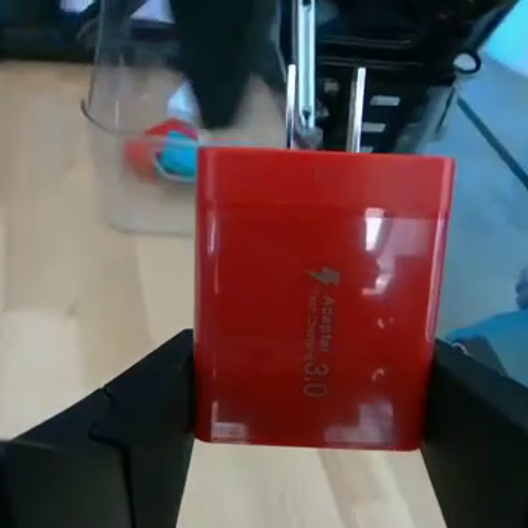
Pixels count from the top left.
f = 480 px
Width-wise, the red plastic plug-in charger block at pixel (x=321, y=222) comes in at 2 inches.
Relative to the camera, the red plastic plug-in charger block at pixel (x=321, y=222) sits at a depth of 3 inches.
